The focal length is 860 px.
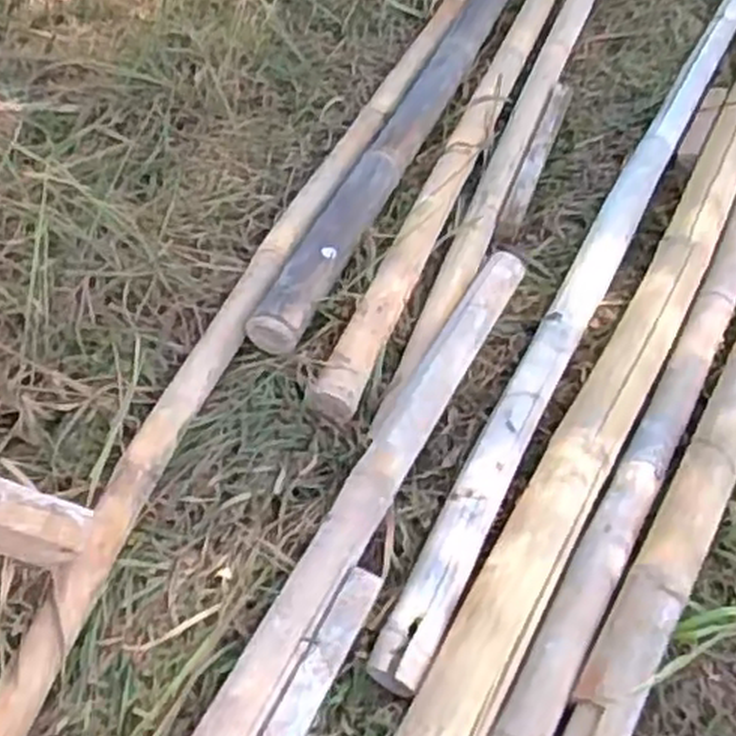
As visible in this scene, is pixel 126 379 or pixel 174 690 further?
pixel 126 379

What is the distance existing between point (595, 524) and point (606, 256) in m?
0.531

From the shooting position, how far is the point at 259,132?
1500mm

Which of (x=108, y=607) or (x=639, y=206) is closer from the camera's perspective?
(x=108, y=607)

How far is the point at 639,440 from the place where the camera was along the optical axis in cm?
117.8

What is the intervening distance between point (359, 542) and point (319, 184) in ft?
2.216

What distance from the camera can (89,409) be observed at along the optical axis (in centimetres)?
112.6

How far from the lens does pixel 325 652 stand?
0.937 m

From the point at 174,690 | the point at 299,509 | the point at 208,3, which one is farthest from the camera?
the point at 208,3

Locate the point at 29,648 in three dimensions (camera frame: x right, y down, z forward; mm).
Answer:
(-368, 304, 940)

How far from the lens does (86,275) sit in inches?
49.34

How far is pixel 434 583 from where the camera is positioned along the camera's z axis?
101.2 cm

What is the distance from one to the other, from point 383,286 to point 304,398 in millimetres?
224

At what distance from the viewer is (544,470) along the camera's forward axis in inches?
43.78

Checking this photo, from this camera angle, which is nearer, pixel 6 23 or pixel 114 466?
pixel 114 466

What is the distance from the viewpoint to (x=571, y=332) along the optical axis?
127.0cm

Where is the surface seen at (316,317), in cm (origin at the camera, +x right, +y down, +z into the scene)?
(-7.7, -7.5, 127.3)

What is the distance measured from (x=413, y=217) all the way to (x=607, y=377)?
0.398 meters

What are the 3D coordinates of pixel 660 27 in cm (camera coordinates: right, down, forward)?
(65.2, -76.0, 188.4)

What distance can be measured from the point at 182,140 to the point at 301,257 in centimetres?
34.4

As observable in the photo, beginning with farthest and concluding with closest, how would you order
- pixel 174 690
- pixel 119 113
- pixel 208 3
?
pixel 208 3, pixel 119 113, pixel 174 690

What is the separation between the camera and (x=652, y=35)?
1863 millimetres

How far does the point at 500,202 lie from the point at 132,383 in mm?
683
